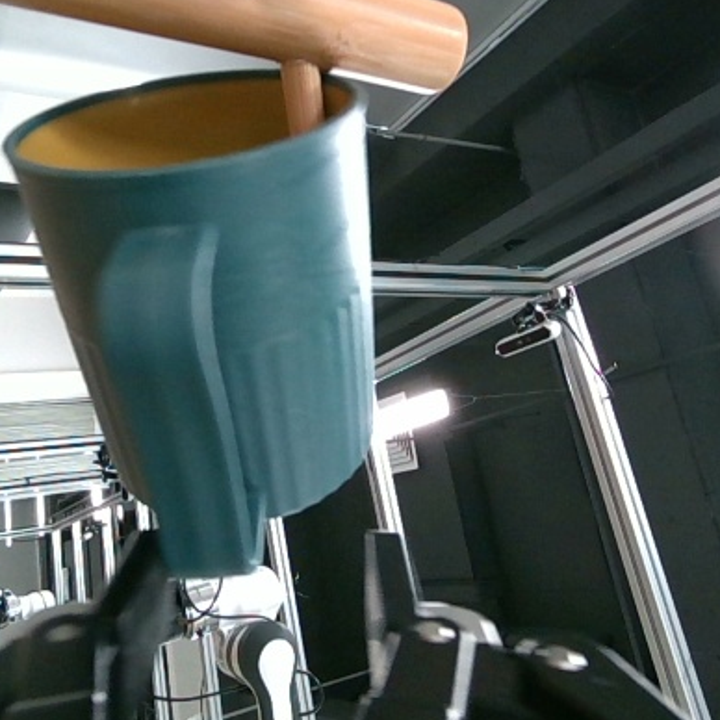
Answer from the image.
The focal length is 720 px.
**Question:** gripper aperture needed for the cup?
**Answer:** approximately 4.9 cm

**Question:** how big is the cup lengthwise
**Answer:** approximately 8.7 cm

